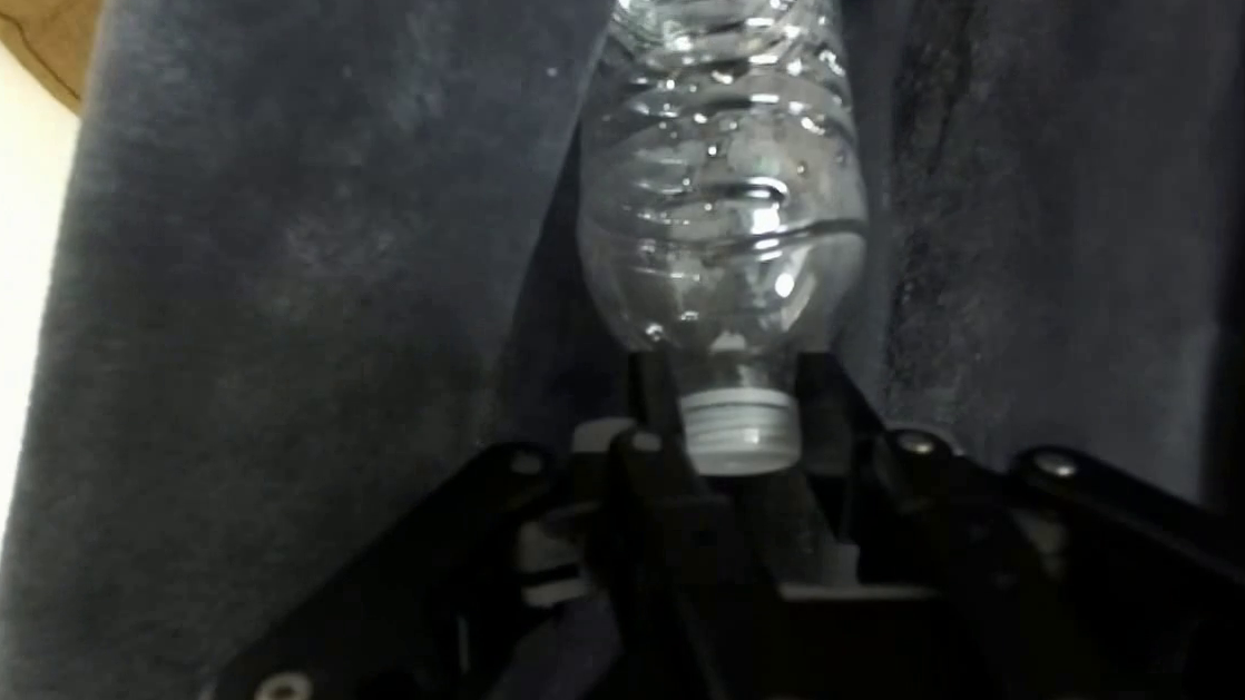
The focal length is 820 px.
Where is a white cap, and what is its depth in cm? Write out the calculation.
Position in the image: (739, 421)
Edge pixels: (737, 387), (745, 474)
Apparent size = sqrt((745 - 737)**2 + (474 - 387)**2) = 87 px
Real size ~ 1.7 cm
Distance = focal length * real size / apparent size = 820 * 1.7 / 87 = 16.0 cm
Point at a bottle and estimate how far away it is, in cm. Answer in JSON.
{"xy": [721, 178], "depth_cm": 16.3}
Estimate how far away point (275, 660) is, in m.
0.08
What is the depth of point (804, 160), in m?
0.16
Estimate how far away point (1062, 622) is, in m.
0.08
